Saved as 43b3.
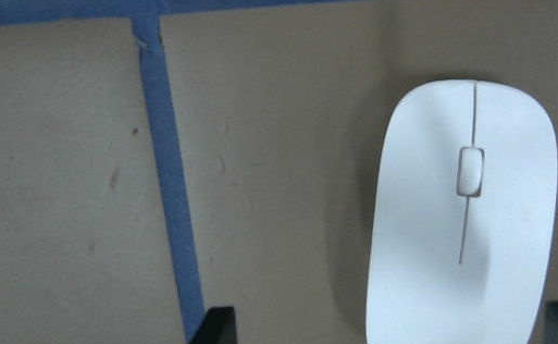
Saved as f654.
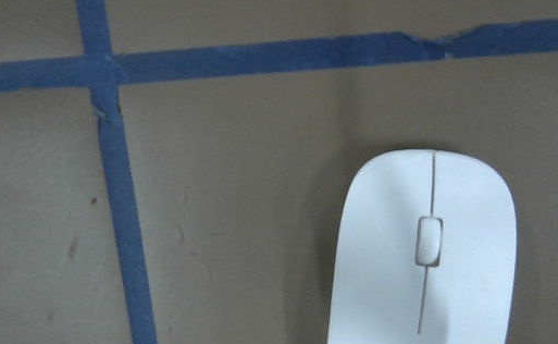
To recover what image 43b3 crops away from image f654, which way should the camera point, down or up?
up

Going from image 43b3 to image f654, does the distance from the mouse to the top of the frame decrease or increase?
increase

